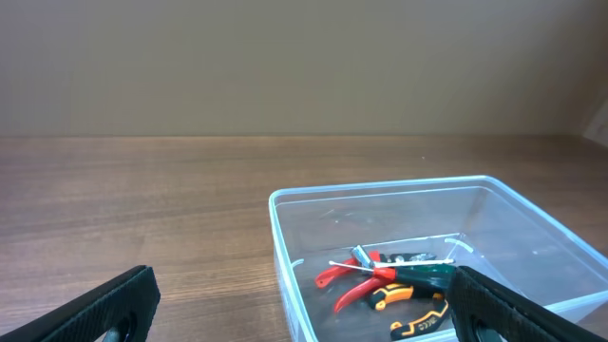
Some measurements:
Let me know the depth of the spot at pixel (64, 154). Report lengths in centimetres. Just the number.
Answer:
52.0
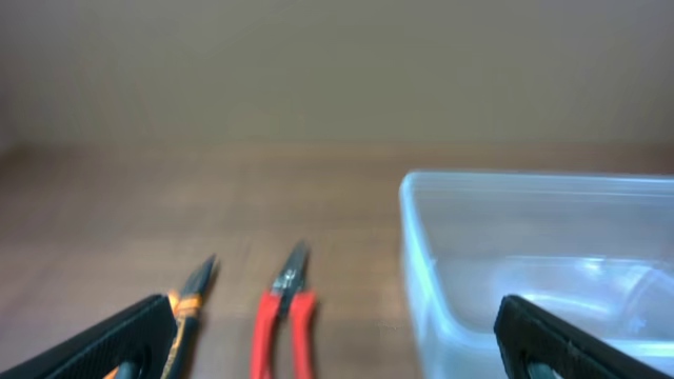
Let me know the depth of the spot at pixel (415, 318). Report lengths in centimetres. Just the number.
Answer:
30.5
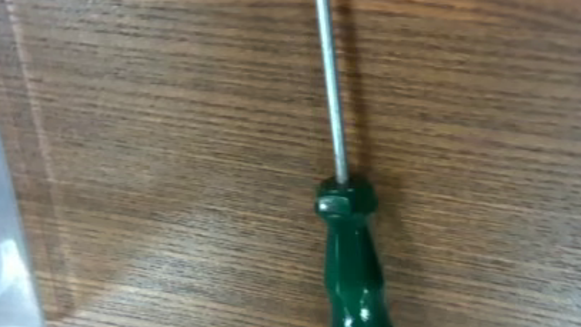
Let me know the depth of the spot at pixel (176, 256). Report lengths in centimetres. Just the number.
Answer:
13.8
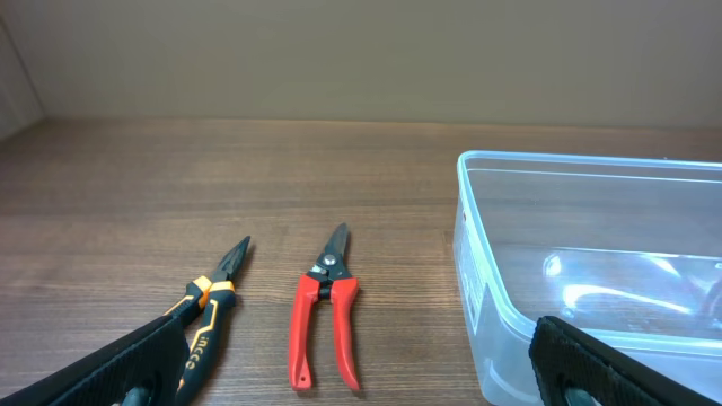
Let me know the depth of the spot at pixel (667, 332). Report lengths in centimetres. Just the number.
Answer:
28.6
